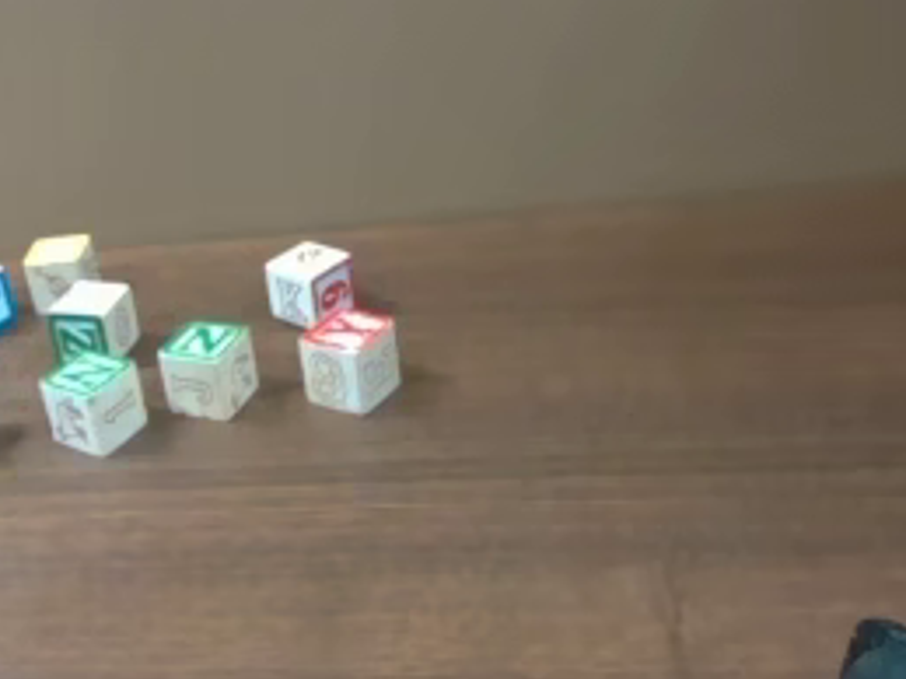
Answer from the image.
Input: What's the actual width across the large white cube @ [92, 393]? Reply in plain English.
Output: 0.038 m
